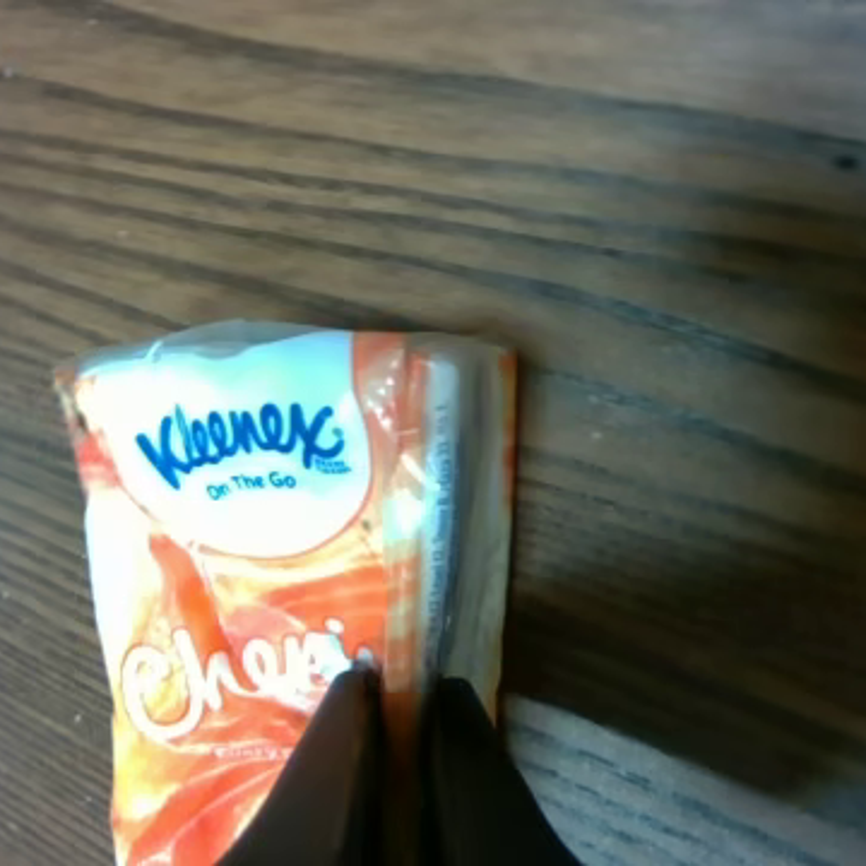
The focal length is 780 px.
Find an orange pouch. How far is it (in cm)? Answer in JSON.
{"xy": [294, 448], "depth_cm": 9.2}
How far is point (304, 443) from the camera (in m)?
0.092
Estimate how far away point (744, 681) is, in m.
0.091
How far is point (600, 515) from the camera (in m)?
0.095
